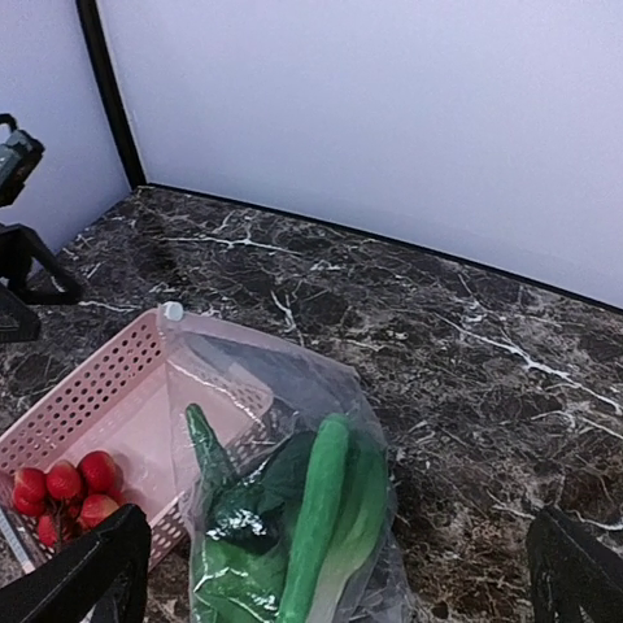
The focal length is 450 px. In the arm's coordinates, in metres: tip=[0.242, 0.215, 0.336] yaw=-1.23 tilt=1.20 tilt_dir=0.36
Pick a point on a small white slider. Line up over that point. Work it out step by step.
Small white slider: at (171, 312)
Where the gripper would land: below the picture
Gap right in the picture ≈ -0.137 m
Gap up in the picture ≈ 0.201 m
Picture right, in the arm's axes = (cos(yaw), sin(yaw)) = (cos(-1.23), sin(-1.23)) = (0.334, -0.942)
Picture up, in the arm's axes = (-sin(yaw), cos(yaw)) = (0.942, 0.334)
Move = gap right * picture right + gap up * picture up = -0.137 * (0.334, -0.942) + 0.201 * (0.942, 0.334) = (0.144, 0.196) m
Goal = tip + move = (0.242, 0.215) + (0.144, 0.196) = (0.386, 0.411) m
Distance to move = sqrt(0.144^2 + 0.196^2) = 0.243 m
Already lined up (within 0.02 m)? 0.243 >= 0.02, so no
